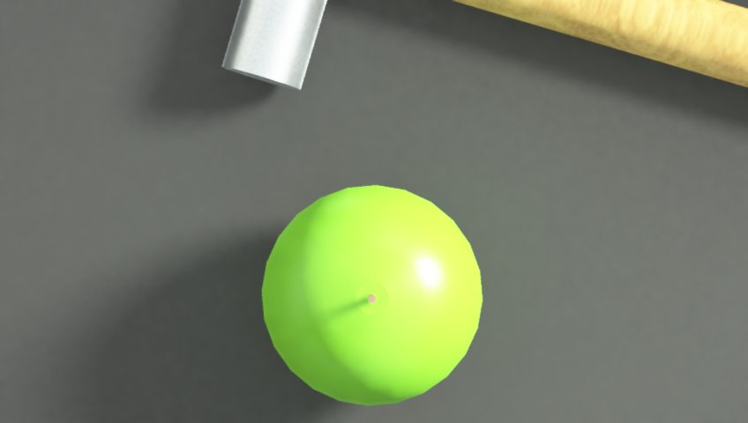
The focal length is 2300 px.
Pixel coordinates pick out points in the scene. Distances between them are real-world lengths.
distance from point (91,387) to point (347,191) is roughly 116 millimetres
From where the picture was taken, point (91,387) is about 772 millimetres away.
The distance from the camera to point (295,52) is 750 millimetres.
